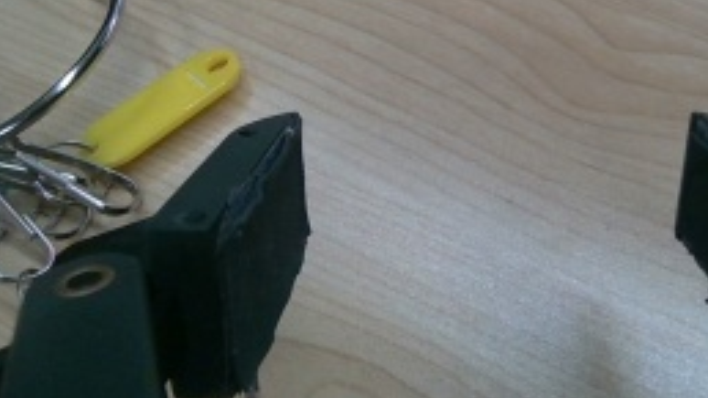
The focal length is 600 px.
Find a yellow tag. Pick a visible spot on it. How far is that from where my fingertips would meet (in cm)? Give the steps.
Where the fingertips would meet: at (488, 152), depth ≈ 11.2 cm
Yellow tag: at (182, 94), depth ≈ 16.3 cm
Forward = object depth − fingertip depth = 16.3 − 11.2 = 5.1 cm
Right of the fingertips ≈ -7.9 cm
Down from the fingertips ≈ -1.3 cm
Straight-line distance = √(forward² + right² + down²) = √(5.1² + (-7.9)² + (-1.3)²) = 9.5 cm
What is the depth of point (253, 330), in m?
0.07
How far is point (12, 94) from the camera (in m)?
0.17
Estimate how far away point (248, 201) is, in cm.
7.4
